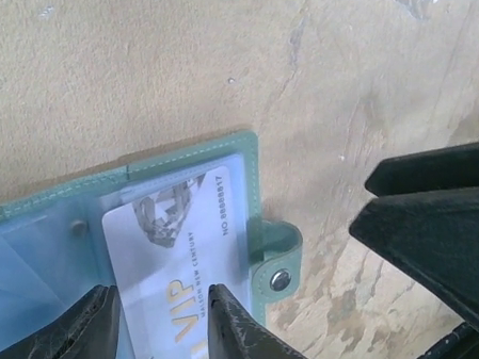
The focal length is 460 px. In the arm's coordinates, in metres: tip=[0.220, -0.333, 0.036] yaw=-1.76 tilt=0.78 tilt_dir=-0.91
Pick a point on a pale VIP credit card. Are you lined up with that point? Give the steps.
Pale VIP credit card: pixel (171, 232)
Spot straight below the gripper: (134, 276)
Error right in the image ≈ 0.015 m
Error up in the image ≈ 0.014 m
Image right, in the arm's axes = (cos(yaw), sin(yaw)) = (cos(-1.76), sin(-1.76)) = (-0.188, -0.982)
Image up, in the arm's axes = (-sin(yaw), cos(yaw)) = (0.982, -0.188)
Move = error right × image right + error up × image up = 0.015 × (-0.188, -0.982) + 0.014 × (0.982, -0.188) = (0.011, -0.017) m
Target = tip + move = (0.220, -0.333) + (0.011, -0.017) = (0.231, -0.350) m
Length of the move = √(0.011² + (-0.017)²) = 0.02025 m
Lined up (within 0.02 m)? 0.02025 ≥ 0.02, so no
